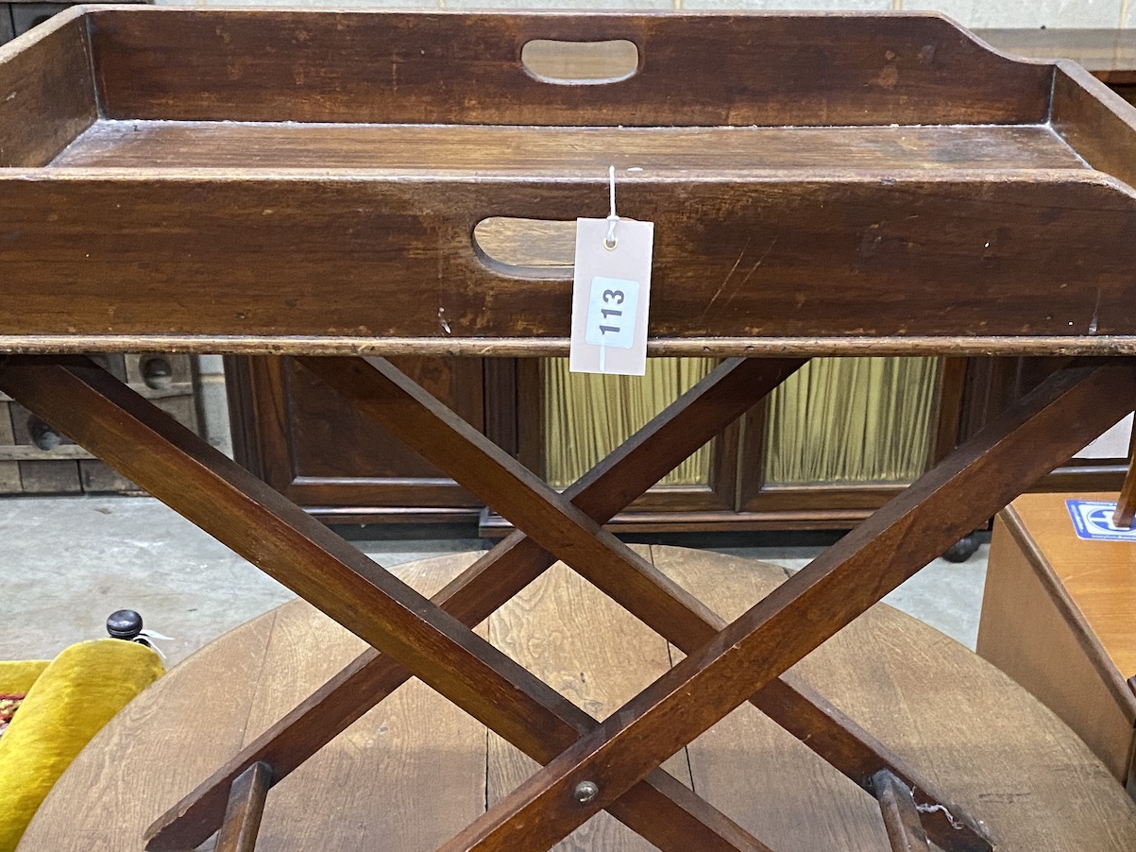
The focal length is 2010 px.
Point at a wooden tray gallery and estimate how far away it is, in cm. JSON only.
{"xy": [494, 196], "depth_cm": 93.9}
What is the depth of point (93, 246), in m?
0.928
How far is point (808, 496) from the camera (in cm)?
267.3
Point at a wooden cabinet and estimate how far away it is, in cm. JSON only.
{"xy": [760, 452], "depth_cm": 263.8}
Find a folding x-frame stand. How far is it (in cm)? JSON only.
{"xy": [543, 717], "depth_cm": 108.1}
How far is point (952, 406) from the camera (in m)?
2.582
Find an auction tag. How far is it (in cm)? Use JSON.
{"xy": [610, 296], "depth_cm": 94.0}
